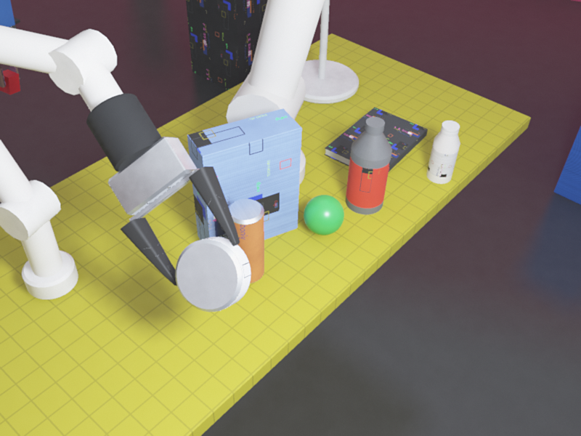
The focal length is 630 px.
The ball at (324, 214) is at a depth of 1.008 metres.
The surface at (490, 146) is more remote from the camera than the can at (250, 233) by 0.352 metres.
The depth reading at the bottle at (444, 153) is 1.115 metres.
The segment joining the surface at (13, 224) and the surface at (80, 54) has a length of 0.253 metres.
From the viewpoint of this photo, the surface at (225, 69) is 2.445 metres away.
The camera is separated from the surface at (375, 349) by 1.629 metres.
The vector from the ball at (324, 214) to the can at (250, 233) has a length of 0.159 metres.
